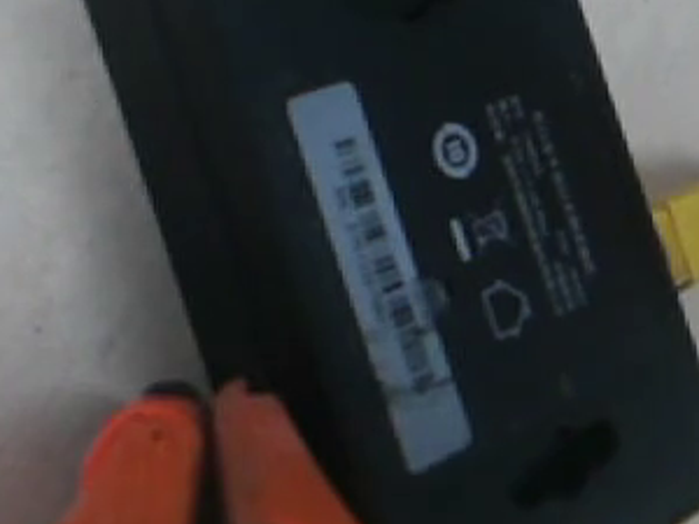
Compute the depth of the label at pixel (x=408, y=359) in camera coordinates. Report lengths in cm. 11.1 cm, roughly.
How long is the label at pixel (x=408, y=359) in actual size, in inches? Looks like 1.5 in.
